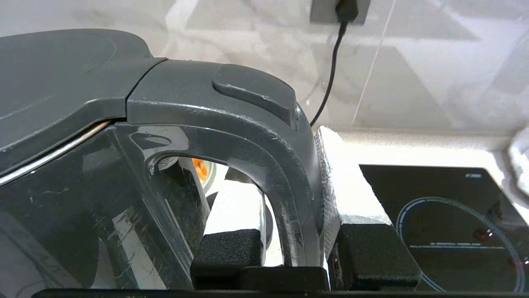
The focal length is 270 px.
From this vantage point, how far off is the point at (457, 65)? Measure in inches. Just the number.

19.2

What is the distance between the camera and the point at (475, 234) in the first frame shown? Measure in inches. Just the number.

18.4

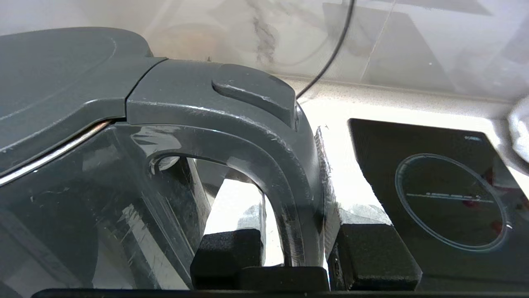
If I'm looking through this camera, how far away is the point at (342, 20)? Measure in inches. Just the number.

19.3

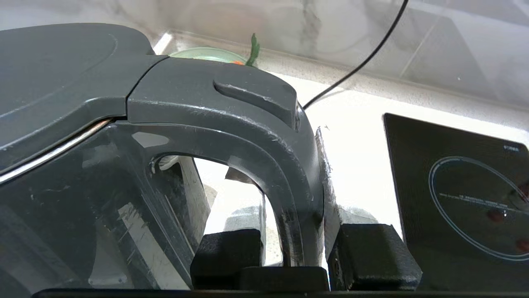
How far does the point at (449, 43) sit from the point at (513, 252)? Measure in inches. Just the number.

14.8

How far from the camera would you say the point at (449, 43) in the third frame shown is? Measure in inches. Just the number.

19.9

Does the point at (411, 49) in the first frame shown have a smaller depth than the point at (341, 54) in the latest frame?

yes

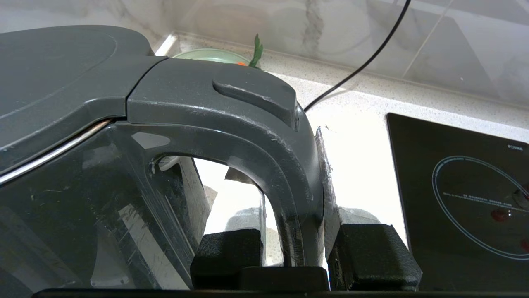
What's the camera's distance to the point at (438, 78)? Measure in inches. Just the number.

22.3

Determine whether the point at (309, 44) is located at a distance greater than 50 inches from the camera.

no

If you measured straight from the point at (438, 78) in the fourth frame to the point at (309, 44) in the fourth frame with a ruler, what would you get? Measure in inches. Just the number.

11.3

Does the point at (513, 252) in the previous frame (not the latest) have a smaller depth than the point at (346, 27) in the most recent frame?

yes

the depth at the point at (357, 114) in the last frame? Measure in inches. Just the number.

21.9

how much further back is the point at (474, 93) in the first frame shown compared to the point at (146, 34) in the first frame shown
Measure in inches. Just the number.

3.1

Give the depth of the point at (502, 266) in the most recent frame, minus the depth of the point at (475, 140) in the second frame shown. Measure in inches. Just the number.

-7.2

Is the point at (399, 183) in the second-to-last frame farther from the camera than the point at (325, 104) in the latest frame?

no

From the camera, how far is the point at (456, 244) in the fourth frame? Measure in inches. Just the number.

15.8

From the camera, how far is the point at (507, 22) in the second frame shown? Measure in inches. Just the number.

18.9

